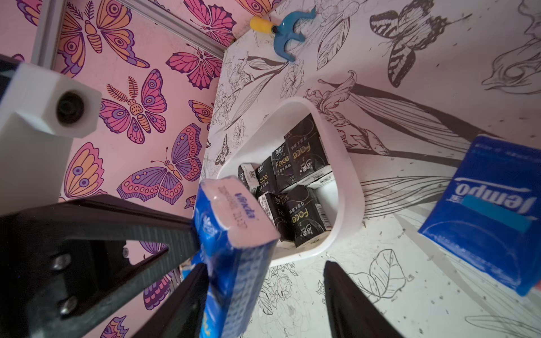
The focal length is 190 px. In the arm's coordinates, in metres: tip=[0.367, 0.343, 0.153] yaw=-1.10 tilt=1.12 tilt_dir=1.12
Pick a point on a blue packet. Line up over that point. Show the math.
Blue packet: pixel (234, 234)
Spot straight below the gripper: (267, 273)
Offset right in the image: about 0.012 m, after correcting for the viewing angle (in raw pixels, the point is left of the landing spot)
Offset up in the image: about 0.017 m
Image right, in the arm's axes = (cos(yaw), sin(yaw)) = (cos(-1.10), sin(-1.10)) = (0.454, -0.891)
Image up, in the arm's axes = (-sin(yaw), cos(yaw)) = (0.891, 0.454)
Move = offset right * image right + offset up * image up = 0.012 * (0.454, -0.891) + 0.017 * (0.891, 0.454) = (0.021, -0.003) m
Goal = tip + move = (0.367, 0.343) + (0.021, -0.003) = (0.388, 0.340) m
Length of the move = sqrt(0.021^2 + (-0.003)^2) = 0.021 m
Lined up before moving (within 0.02 m)? 0.021 >= 0.02, so no
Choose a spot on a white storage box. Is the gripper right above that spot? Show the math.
White storage box: pixel (351, 188)
Spot straight below the gripper: (267, 273)
Offset right in the image: about -0.001 m
Offset up in the image: about 0.055 m
Image right, in the arm's axes = (cos(yaw), sin(yaw)) = (cos(-1.10), sin(-1.10)) = (0.454, -0.891)
Image up, in the arm's axes = (-sin(yaw), cos(yaw)) = (0.891, 0.454)
Move = offset right * image right + offset up * image up = -0.001 * (0.454, -0.891) + 0.055 * (0.891, 0.454) = (0.049, 0.026) m
Goal = tip + move = (0.367, 0.343) + (0.049, 0.026) = (0.416, 0.369) m
Length of the move = sqrt(0.049^2 + 0.026^2) = 0.055 m
Lined up (within 0.02 m)? 0.055 >= 0.02, so no
